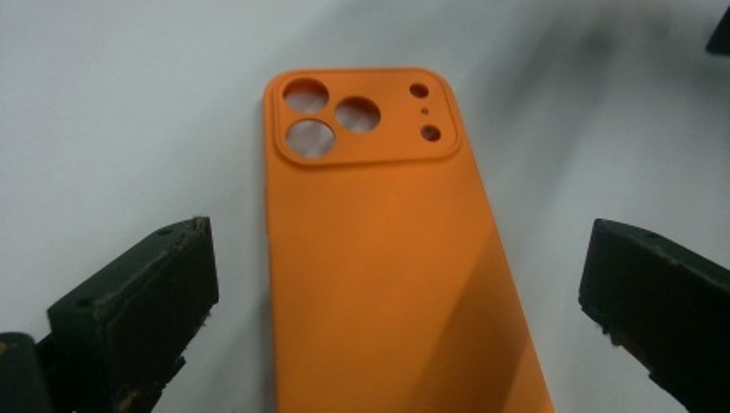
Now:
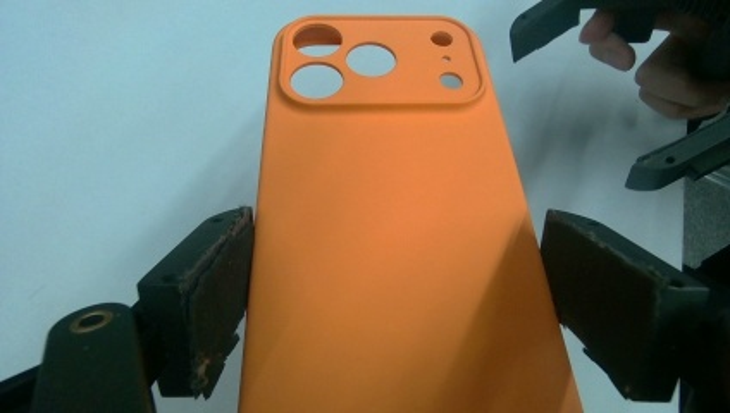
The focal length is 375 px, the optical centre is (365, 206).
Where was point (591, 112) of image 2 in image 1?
[605, 29]
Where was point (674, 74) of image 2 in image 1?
out of view
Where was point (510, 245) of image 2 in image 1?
moved
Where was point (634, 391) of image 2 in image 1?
on the gripper
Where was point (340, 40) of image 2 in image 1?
moved
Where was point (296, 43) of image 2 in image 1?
moved
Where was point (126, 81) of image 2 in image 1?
out of view
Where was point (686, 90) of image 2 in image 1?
out of view
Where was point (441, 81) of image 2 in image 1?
moved
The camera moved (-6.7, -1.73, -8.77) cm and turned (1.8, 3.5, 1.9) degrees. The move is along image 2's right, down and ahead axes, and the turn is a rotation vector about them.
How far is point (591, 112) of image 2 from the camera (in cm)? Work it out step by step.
In image 1: (605, 29)
Lens distortion: small
Without the rotation = (605, 29) rotated by (-1.8, -3.5, -1.9) degrees = (565, 42)
Shift in y = 42 - 112 = -70 px
Pixels from centre = 42 - 206 = -164 px
Depth = (focal length × move down - pixels from centre × move ahead) / shift = (375 × (-1.73) - (-164) × (-8.77)) / (-70) = (-648.75 - 1438.28) / (-70) = -2087.03 / (-70) = 29.8 cm
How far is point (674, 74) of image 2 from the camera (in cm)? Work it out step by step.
In image 1: out of view, so can't triangulate
Depth by eye ≈ 20.7 cm
